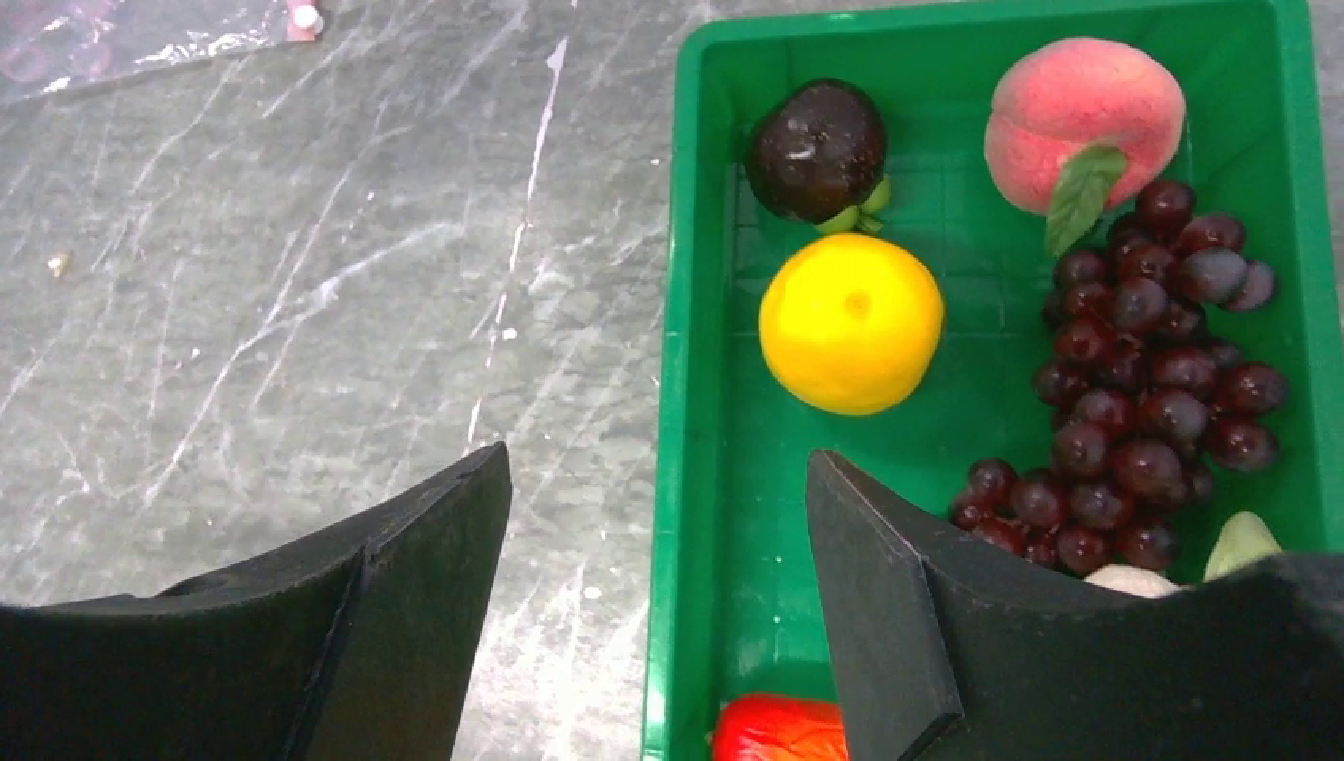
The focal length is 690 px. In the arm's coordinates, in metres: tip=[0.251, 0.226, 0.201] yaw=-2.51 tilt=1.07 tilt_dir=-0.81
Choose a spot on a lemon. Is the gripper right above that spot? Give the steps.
Lemon: at (850, 322)
Spot straight below the gripper: (765, 487)
Gap right in the image ≈ 0.042 m
Gap up in the image ≈ 0.061 m
Image right, in the arm's axes = (cos(yaw), sin(yaw)) = (cos(-2.51), sin(-2.51)) = (-0.807, -0.590)
Image up, in the arm's axes = (-sin(yaw), cos(yaw)) = (0.590, -0.807)
Move = gap right * image right + gap up * image up = 0.042 * (-0.807, -0.590) + 0.061 * (0.590, -0.807) = (0.002, -0.074) m
Goal = tip + move = (0.251, 0.226) + (0.002, -0.074) = (0.253, 0.152) m
Length of the move = sqrt(0.002^2 + (-0.074)^2) = 0.074 m
Lined up (within 0.02 m)? 0.074 >= 0.02, so no
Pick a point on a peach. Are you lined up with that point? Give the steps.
Peach: at (1084, 99)
Spot straight below the gripper: (765, 487)
Gap right in the image ≈ 0.133 m
Gap up in the image ≈ 0.143 m
Image right, in the arm's axes = (cos(yaw), sin(yaw)) = (cos(-2.51), sin(-2.51)) = (-0.807, -0.590)
Image up, in the arm's axes = (-sin(yaw), cos(yaw)) = (0.590, -0.807)
Move = gap right * image right + gap up * image up = 0.133 * (-0.807, -0.590) + 0.143 * (0.590, -0.807) = (-0.023, -0.194) m
Goal = tip + move = (0.251, 0.226) + (-0.023, -0.194) = (0.228, 0.032) m
Length of the move = sqrt((-0.023)^2 + (-0.194)^2) = 0.195 m
Lined up (within 0.02 m)? 0.195 >= 0.02, so no
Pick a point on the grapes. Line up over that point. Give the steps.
Grapes: at (1148, 382)
Spot straight below the gripper: (765, 487)
Gap right in the image ≈ 0.154 m
Gap up in the image ≈ 0.038 m
Image right, in the arm's axes = (cos(yaw), sin(yaw)) = (cos(-2.51), sin(-2.51)) = (-0.807, -0.590)
Image up, in the arm's axes = (-sin(yaw), cos(yaw)) = (0.590, -0.807)
Move = gap right * image right + gap up * image up = 0.154 * (-0.807, -0.590) + 0.038 * (0.590, -0.807) = (-0.102, -0.122) m
Goal = tip + move = (0.251, 0.226) + (-0.102, -0.122) = (0.149, 0.104) m
Length of the move = sqrt((-0.102)^2 + (-0.122)^2) = 0.159 m
Lined up before the move (within 0.02 m)? 0.159 >= 0.02, so no
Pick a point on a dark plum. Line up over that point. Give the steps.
Dark plum: at (815, 146)
Spot straight below the gripper: (765, 487)
Gap right in the image ≈ 0.030 m
Gap up in the image ≈ 0.141 m
Image right, in the arm's axes = (cos(yaw), sin(yaw)) = (cos(-2.51), sin(-2.51)) = (-0.807, -0.590)
Image up, in the arm's axes = (-sin(yaw), cos(yaw)) = (0.590, -0.807)
Move = gap right * image right + gap up * image up = 0.030 * (-0.807, -0.590) + 0.141 * (0.590, -0.807) = (0.059, -0.131) m
Goal = tip + move = (0.251, 0.226) + (0.059, -0.131) = (0.310, 0.095) m
Length of the move = sqrt(0.059^2 + (-0.131)^2) = 0.144 m
Lined up before the move (within 0.02 m)? 0.144 >= 0.02, so no
